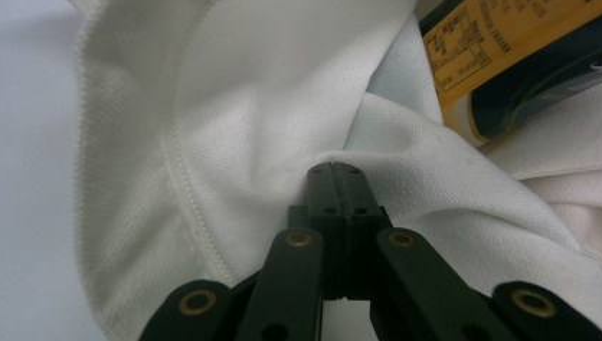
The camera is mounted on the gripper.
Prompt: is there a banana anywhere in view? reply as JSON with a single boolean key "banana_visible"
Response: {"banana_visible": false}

Prompt: From this vantage point, how far off is the spot at x=412, y=130? [inches]
Response: 3.1 inches

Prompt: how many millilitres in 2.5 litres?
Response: There are 2500 millilitres in 2.5 litres.

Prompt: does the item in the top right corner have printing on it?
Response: Yes, it does.

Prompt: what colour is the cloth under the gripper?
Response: The cloth is white.

